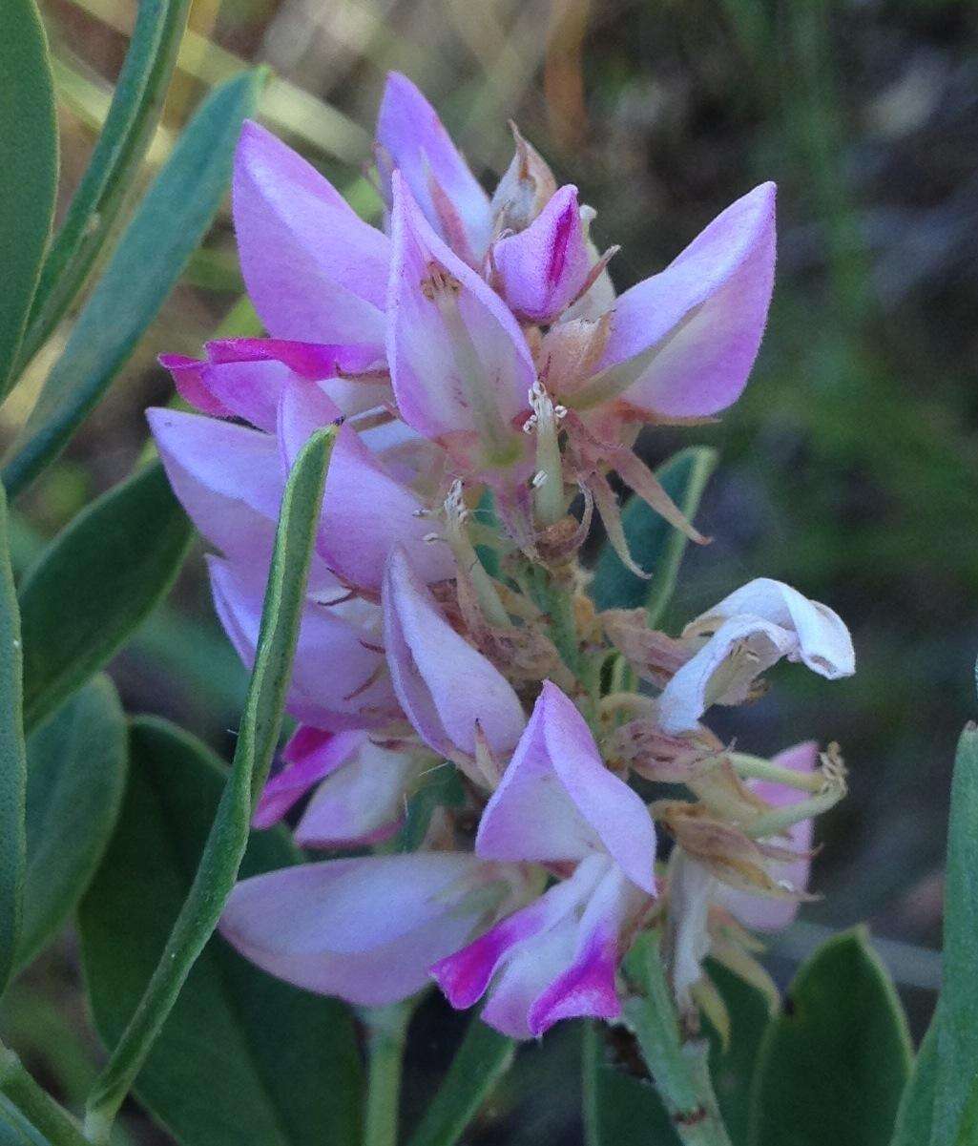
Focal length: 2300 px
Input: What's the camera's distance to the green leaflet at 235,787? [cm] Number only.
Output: 9.1
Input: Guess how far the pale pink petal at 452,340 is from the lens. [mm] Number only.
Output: 96
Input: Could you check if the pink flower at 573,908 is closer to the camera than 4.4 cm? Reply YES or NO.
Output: NO
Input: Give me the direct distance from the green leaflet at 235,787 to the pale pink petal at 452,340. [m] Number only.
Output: 0.021
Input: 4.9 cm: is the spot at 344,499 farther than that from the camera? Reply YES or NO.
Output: YES
